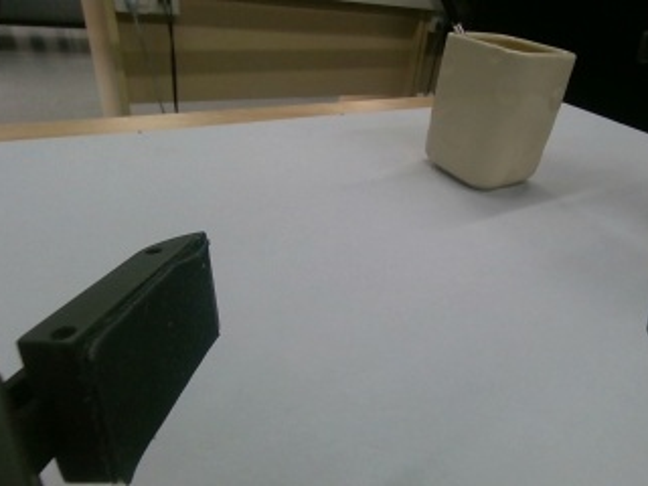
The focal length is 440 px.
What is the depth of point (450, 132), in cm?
35.4
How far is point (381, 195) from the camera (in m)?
0.327
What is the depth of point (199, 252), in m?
0.089
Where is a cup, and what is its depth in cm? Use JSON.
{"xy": [499, 110], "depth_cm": 31.7}
